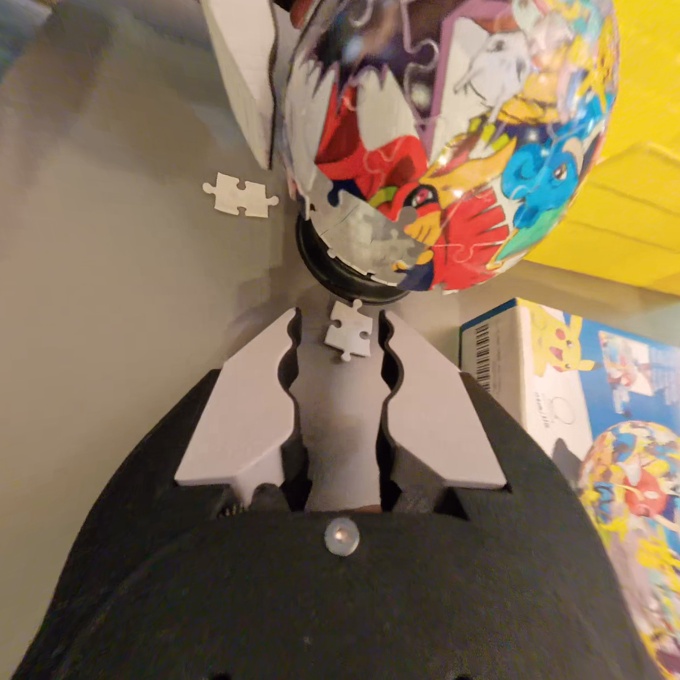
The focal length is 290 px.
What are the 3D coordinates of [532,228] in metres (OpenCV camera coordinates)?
(0.063, -0.036, 0.094)

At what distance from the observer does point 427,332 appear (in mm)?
188

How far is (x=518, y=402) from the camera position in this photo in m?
0.14

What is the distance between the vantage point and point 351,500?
145mm

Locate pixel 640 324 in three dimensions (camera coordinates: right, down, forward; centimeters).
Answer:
(27.0, -1.4, 25.6)

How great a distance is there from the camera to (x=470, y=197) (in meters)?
0.08

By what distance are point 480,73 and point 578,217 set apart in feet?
0.51

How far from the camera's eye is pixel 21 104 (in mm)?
152

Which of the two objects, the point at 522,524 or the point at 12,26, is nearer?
the point at 522,524

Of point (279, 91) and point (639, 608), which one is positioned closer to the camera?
point (639, 608)

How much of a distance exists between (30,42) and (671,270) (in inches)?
18.42

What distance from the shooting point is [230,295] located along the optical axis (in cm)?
15.7

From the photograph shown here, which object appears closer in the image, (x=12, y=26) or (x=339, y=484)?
(x=339, y=484)

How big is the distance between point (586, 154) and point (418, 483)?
0.11 metres

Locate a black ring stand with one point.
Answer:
[330, 272]

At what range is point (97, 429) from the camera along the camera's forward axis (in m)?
0.12

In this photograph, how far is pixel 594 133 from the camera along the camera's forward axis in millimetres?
82

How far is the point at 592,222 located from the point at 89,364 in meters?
0.29

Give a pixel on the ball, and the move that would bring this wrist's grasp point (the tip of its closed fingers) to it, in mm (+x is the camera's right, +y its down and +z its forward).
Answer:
(460, 129), offset (31, -40, -79)
